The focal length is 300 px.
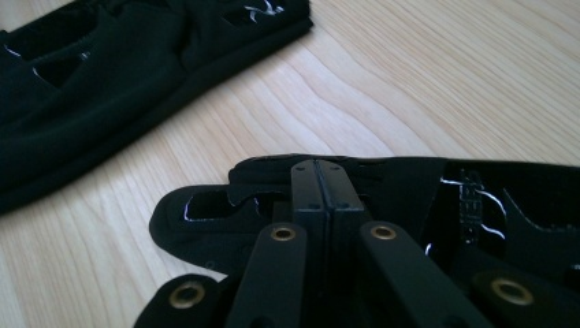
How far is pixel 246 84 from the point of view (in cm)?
14.5

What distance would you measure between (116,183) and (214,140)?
46 millimetres

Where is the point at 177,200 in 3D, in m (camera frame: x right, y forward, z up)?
(-0.038, 0.100, -0.012)

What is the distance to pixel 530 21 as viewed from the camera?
15.1cm

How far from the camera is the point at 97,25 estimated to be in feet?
0.488

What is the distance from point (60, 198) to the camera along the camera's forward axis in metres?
0.127

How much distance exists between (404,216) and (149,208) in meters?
0.099

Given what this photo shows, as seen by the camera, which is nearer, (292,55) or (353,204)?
(353,204)

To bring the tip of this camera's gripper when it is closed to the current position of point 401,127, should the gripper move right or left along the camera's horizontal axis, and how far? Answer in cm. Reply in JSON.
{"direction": "right", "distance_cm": 4.1}

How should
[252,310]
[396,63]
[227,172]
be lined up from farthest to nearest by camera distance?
1. [396,63]
2. [227,172]
3. [252,310]

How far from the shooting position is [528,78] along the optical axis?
13.8cm

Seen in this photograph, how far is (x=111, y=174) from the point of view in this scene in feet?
0.427

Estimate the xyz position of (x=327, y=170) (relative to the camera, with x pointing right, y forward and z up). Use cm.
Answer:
(1.2, 9.4, -0.2)

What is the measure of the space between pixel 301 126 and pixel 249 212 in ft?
0.173

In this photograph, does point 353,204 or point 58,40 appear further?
point 58,40

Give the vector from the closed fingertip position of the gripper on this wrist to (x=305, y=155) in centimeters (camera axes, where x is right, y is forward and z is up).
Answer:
(-0.2, 1.4, 1.0)

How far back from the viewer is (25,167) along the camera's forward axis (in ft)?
0.396

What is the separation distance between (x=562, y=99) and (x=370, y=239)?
13.3 cm

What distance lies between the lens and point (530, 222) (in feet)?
0.300

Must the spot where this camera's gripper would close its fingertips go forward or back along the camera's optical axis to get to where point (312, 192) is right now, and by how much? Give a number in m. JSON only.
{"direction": "back", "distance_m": 0.031}

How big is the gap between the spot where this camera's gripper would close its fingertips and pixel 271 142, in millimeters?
30

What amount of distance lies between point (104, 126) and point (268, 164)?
76mm

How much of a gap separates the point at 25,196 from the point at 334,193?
0.426 ft

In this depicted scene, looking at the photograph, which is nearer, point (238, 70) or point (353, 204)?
point (353, 204)

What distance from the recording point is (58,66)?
142 millimetres

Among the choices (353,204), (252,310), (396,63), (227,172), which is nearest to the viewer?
(252,310)

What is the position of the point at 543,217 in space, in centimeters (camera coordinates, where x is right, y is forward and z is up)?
(7.9, 9.1, -1.7)
